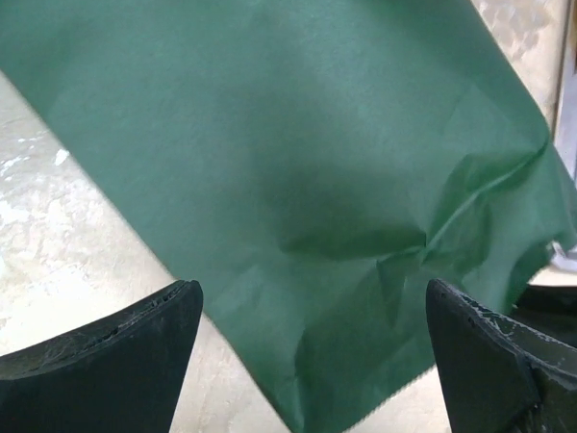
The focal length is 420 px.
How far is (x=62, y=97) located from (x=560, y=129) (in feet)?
1.41

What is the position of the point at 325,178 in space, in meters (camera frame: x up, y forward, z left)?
(0.020, 0.221, -0.020)

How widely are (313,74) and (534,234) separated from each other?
0.466ft

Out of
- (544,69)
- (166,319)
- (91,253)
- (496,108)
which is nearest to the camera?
(166,319)

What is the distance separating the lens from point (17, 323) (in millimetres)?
291

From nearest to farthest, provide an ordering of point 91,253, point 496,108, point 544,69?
point 496,108 < point 91,253 < point 544,69

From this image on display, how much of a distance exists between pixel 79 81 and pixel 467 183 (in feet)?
0.79

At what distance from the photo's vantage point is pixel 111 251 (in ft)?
0.99

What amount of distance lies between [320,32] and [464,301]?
16.1cm

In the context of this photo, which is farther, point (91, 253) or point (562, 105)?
point (562, 105)

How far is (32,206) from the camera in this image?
29.1 centimetres

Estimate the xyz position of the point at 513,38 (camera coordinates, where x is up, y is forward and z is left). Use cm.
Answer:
(17.0, 37.3, -21.4)

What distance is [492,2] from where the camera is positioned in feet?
1.20

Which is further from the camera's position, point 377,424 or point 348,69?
point 377,424

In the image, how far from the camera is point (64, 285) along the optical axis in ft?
0.97

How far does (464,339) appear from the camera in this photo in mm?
102

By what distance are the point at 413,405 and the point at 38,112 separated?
369 mm

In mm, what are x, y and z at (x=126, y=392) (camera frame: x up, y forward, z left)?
(-40, 98, 37)

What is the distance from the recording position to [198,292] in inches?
5.84

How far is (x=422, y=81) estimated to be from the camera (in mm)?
210

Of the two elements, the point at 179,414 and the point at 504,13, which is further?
the point at 504,13

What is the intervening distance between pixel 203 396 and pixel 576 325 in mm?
258

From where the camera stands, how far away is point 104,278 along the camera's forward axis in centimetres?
30.1
